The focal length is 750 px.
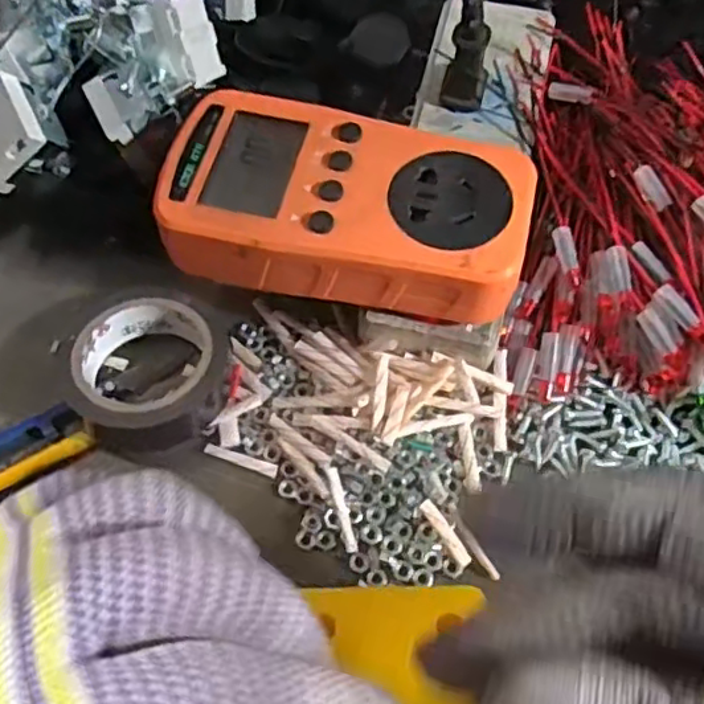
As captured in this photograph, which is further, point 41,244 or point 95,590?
point 41,244

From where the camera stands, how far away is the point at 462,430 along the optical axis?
0.917ft

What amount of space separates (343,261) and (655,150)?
0.480 feet

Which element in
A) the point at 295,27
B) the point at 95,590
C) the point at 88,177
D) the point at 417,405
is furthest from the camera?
the point at 295,27

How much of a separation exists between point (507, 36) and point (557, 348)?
0.498 feet

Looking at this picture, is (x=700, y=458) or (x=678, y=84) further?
(x=678, y=84)

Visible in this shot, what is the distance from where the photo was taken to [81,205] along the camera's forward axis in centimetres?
32.1

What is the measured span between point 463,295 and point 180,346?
0.396ft

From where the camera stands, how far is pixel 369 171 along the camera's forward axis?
259 mm

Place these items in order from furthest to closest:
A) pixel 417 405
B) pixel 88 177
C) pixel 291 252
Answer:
1. pixel 88 177
2. pixel 417 405
3. pixel 291 252

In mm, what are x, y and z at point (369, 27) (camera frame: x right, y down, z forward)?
(8, -150, 345)

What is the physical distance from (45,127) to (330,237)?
0.124m

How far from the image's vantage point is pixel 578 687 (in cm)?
14.7

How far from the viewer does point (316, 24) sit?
1.169ft

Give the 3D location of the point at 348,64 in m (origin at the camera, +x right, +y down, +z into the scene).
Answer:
(-0.002, -0.139, 0.361)

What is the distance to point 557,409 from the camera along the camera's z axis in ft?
0.946

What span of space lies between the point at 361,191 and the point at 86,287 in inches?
5.01

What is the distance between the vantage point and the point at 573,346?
0.284 m

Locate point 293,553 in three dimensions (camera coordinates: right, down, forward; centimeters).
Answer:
(-2.1, 7.1, 26.1)

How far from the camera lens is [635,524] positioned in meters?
0.154

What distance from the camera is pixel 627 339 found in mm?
282

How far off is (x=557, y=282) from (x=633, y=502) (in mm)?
148

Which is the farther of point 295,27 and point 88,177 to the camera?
point 295,27
